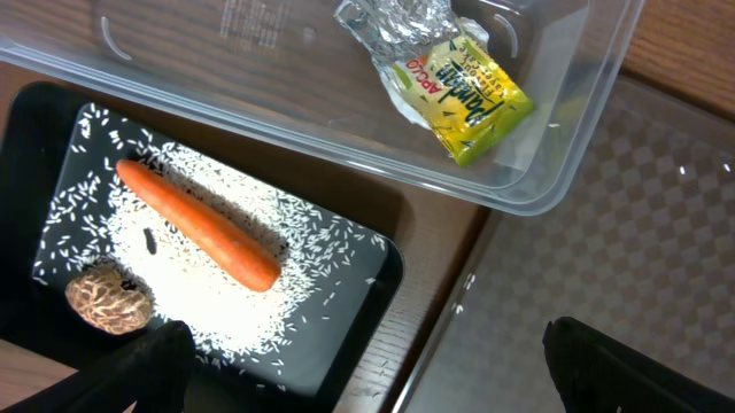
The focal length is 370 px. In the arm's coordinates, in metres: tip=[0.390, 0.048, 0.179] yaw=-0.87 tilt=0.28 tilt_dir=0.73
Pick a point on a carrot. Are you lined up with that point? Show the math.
Carrot: pixel (238, 254)
Going straight down, the gripper lands at: (371, 208)
Offset right in the picture ≈ -0.093 m
Offset up in the picture ≈ -0.029 m
Picture right, in the arm's axes = (cos(yaw), sin(yaw)) = (cos(-0.87), sin(-0.87)) = (0.645, -0.764)
Picture up, in the arm's axes = (-sin(yaw), cos(yaw)) = (0.764, 0.645)
Move = offset right × picture right + offset up × picture up = -0.093 × (0.645, -0.764) + (-0.029) × (0.764, 0.645) = (-0.082, 0.052) m
Goal = tip + move = (0.390, 0.048) + (-0.082, 0.052) = (0.308, 0.100) m
Length of the move = √((-0.082)² + 0.052²) = 0.097 m
Lined up (within 0.02 m)? 0.097 ≥ 0.02, so no
